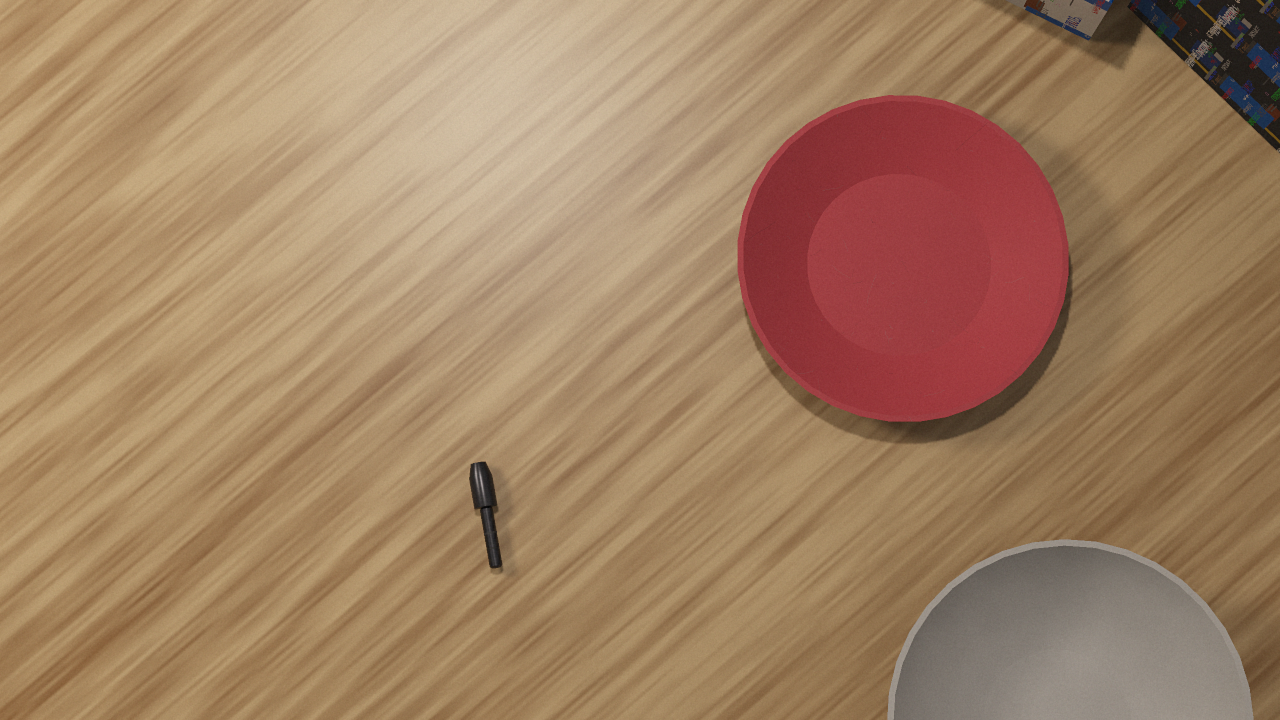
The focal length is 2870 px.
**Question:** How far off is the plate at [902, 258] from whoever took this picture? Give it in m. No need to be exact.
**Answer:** 1.4

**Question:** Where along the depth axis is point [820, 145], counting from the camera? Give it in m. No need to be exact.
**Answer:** 1.4

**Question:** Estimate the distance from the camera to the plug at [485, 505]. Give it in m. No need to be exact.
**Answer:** 1.4

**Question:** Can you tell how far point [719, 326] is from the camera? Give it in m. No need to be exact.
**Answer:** 1.4

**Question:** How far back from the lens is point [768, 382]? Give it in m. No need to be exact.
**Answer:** 1.4

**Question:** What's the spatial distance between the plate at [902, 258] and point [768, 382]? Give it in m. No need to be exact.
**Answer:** 0.1

